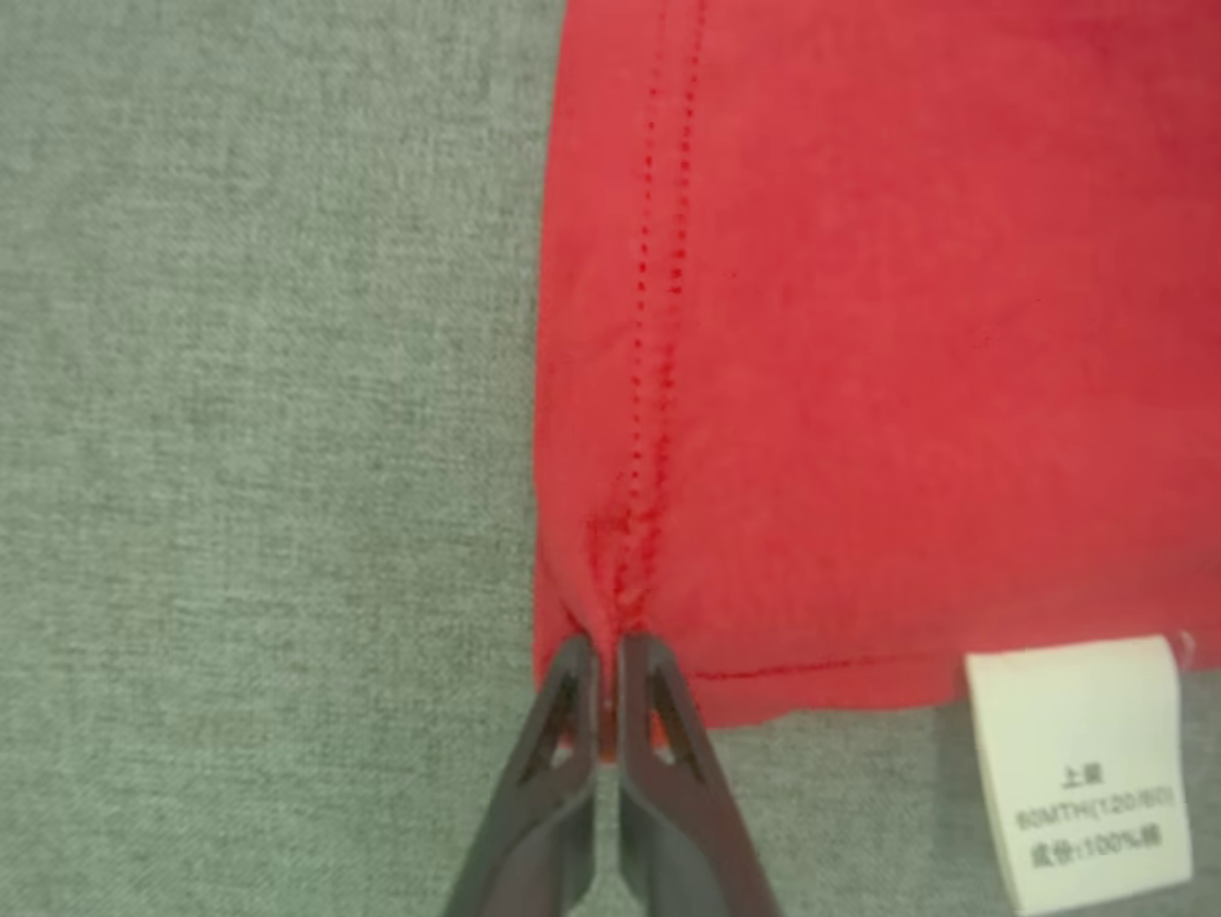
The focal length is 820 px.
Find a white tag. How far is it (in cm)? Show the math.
Location: (1076, 705)
Edges: (1068, 646), (1100, 900)
Apparent size = √((1100 − 1068)² + (900 − 646)²) = 256 px
True size ≈ 3.1 cm
Distance from the camera = focal length × true size ÷ apparent size = 820 × 3.1 ÷ 256 = 9.9 cm
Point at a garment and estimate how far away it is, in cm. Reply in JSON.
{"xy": [1106, 320], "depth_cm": 10.9}
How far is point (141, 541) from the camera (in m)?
0.105
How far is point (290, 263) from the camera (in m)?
0.106
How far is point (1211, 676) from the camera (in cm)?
11.0
